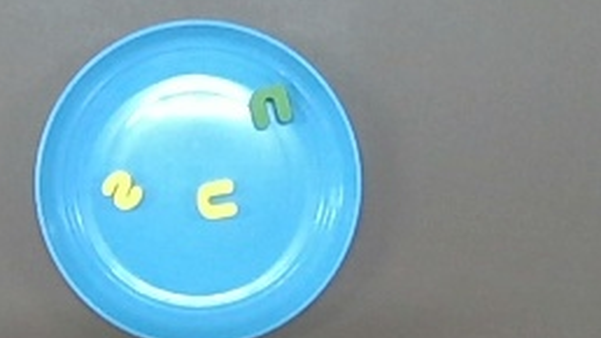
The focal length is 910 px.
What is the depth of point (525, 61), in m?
0.556
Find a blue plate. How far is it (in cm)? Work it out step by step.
Position in the image: (180, 273)
Endpoints: (36, 185), (362, 185)
Apparent size = 362 − 36 = 326 px
Real size ≈ 19.8 cm
Distance = focal length × real size / apparent size = 910 × 19.8 / 326 = 55.3 cm
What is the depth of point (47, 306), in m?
0.586
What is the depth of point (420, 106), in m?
0.562
